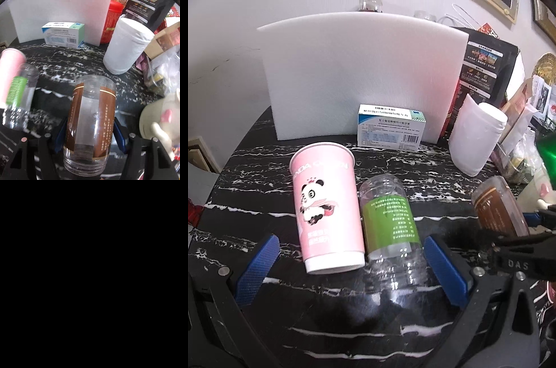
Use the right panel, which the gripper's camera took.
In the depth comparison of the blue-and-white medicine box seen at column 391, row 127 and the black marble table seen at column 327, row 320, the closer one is the black marble table.
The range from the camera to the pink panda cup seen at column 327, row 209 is 15.8 cm.
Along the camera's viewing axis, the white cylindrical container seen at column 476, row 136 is 25.8 cm out.
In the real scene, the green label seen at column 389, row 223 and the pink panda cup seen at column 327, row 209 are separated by 6.2 cm, point to point.
